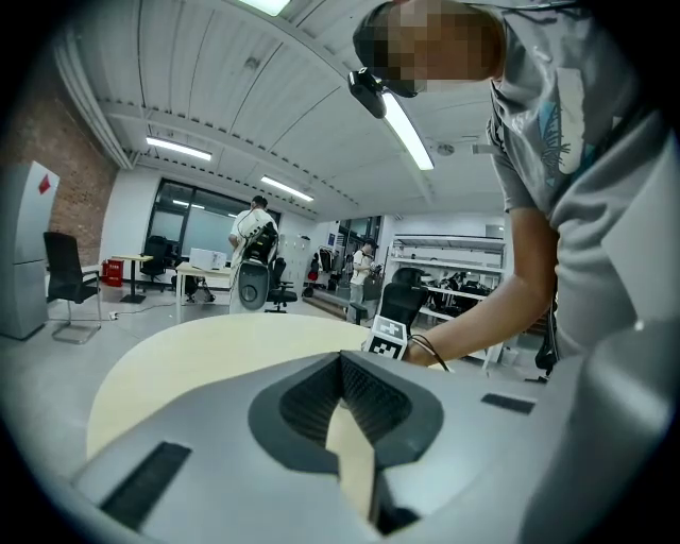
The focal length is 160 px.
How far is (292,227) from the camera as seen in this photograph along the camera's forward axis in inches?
202.34

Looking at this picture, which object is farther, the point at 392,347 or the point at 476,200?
the point at 476,200

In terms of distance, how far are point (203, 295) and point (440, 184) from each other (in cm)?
518.0

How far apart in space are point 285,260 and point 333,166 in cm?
296.6

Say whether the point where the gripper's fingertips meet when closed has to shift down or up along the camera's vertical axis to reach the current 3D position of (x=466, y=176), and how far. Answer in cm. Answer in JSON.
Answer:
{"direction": "up", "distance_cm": 164.6}

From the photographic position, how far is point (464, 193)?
250.4 centimetres

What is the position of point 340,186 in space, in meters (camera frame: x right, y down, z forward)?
(0.001, -1.952, 3.400)

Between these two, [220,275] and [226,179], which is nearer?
[220,275]

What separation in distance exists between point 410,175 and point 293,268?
3938 millimetres

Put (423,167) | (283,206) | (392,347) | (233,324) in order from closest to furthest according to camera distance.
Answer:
(392,347) → (233,324) → (423,167) → (283,206)

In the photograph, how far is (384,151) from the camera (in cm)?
204.4

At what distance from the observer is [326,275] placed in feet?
19.81

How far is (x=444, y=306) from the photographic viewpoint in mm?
2509

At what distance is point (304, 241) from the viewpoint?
5.00m

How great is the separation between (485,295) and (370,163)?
9.418 feet

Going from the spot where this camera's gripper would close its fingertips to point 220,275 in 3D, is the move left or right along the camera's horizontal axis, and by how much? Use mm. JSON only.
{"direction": "left", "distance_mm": 1556}

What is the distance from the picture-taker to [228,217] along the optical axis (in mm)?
3844

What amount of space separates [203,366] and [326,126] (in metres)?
2.64

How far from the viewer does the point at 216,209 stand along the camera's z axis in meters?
3.55

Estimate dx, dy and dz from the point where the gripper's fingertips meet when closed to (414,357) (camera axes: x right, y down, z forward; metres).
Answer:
(0.123, 0.098, 0.136)

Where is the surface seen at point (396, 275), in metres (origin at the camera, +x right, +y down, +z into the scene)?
(0.483, 0.035, 1.325)

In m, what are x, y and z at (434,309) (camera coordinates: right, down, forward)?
(1.621, 0.662, 2.505)

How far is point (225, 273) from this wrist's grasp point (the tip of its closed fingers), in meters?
2.29

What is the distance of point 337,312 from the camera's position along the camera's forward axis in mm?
3691

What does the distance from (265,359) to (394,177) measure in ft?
10.79

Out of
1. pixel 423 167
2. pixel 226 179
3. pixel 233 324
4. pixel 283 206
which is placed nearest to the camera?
pixel 233 324

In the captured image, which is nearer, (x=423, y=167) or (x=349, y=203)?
(x=423, y=167)
